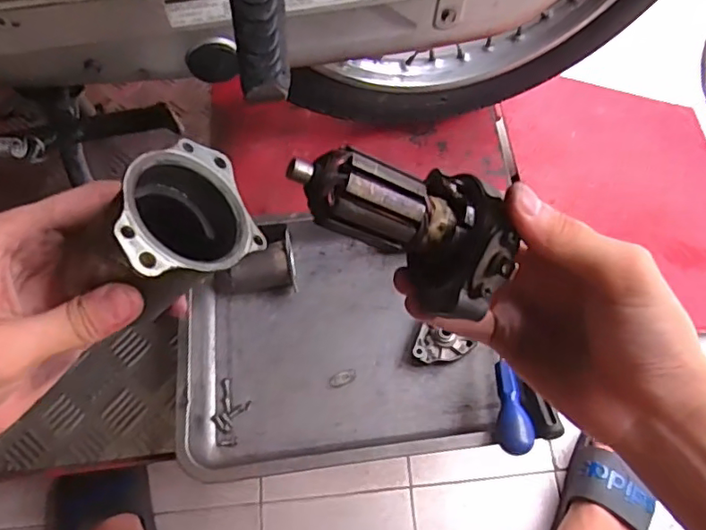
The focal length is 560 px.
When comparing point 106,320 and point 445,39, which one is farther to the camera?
point 445,39

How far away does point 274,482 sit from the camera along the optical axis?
0.758m

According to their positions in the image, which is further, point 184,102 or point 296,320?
point 184,102

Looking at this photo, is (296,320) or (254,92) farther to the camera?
(296,320)

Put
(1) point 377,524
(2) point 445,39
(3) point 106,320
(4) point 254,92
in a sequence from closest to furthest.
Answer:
1. (3) point 106,320
2. (4) point 254,92
3. (2) point 445,39
4. (1) point 377,524

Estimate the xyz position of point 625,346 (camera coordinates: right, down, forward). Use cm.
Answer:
(10.9, 3.3, 22.0)

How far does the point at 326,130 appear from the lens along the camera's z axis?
2.540ft

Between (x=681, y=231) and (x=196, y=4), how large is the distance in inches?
28.27

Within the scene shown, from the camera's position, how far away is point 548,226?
0.705 ft

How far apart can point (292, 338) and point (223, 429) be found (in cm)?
12.2

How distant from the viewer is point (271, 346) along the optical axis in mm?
650

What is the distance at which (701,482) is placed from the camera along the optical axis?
22.1cm

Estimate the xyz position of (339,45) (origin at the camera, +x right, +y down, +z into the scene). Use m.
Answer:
(-0.012, -0.196, 0.503)

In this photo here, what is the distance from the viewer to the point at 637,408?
22.8cm

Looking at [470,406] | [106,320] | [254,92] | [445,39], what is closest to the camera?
[106,320]

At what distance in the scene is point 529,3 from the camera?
50.6 centimetres

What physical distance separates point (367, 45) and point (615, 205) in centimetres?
44.7

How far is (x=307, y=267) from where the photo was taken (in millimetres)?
692

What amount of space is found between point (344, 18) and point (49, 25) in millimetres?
223

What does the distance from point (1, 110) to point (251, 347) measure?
487mm

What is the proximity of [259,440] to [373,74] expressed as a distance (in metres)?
0.428

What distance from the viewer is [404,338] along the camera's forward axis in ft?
2.112

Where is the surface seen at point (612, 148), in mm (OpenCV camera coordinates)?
(389, -175, 824)
